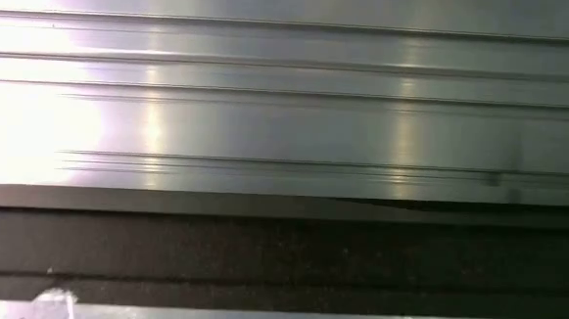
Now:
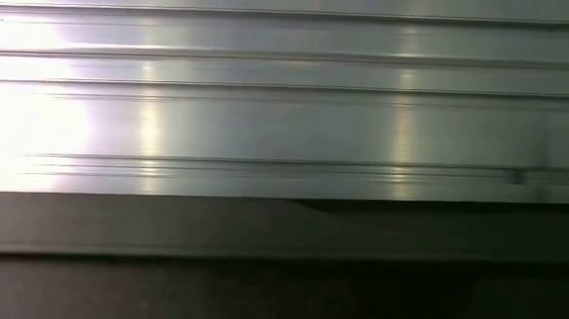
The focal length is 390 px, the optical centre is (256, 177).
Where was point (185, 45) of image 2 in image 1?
[198, 52]
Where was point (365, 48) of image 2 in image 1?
[369, 58]
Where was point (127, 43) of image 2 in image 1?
[146, 49]
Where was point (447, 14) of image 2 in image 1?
[446, 28]
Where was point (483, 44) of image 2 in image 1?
[480, 57]
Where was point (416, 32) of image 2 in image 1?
[417, 44]
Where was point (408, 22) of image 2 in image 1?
[410, 35]
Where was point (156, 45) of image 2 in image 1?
[173, 51]
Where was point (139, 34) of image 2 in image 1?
[157, 41]
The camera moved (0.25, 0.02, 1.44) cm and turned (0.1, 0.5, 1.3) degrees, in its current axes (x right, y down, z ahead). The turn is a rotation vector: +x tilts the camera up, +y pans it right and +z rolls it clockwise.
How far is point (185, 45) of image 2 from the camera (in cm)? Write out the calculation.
Same point in image 1: (198, 52)
Lens distortion: small
With the camera's turn undone = (198, 52) rotated by (-0.1, -0.5, -1.3) degrees = (192, 54)
Disparity in y = 54 - 45 = 9 px, too small to triangulate
Depth by eye ≈ 20.8 cm
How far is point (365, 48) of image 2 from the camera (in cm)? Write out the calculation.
Same point in image 1: (369, 58)
Lens distortion: small
With the camera's turn undone = (369, 58) rotated by (-0.1, -0.5, -1.3) degrees = (363, 57)
Disparity in y = 57 - 48 = 9 px, too small to triangulate
Depth by eye ≈ 20.8 cm
